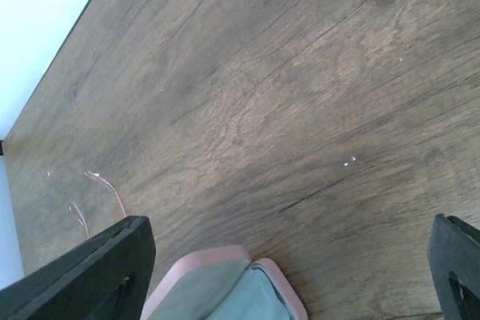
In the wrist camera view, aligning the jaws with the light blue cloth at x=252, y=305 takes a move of 3.4 centimeters left and 22.8 centimeters down.
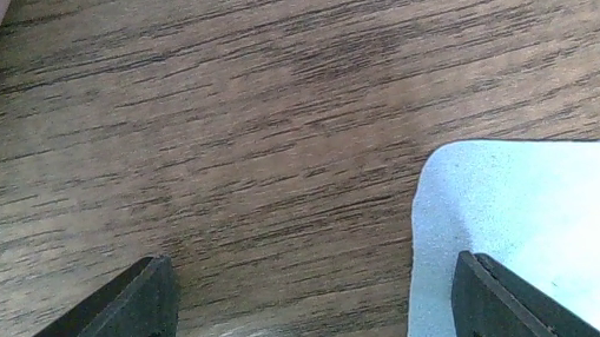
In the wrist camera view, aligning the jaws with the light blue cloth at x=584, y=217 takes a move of 5.6 centimeters right and 1.1 centimeters up.
